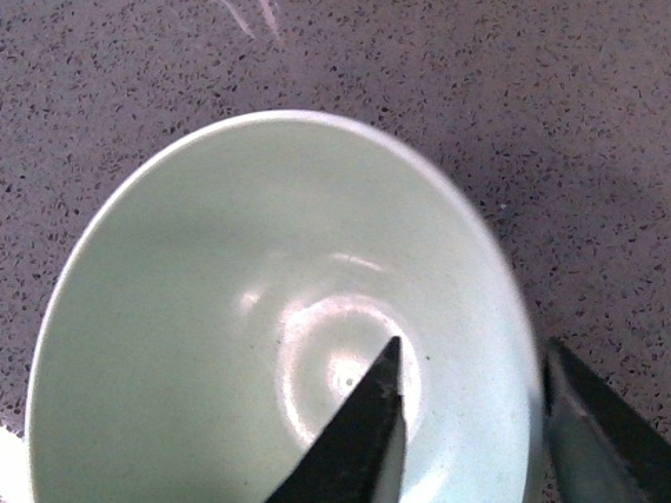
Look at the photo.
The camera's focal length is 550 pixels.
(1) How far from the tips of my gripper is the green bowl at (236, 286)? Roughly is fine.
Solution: About 4 inches.
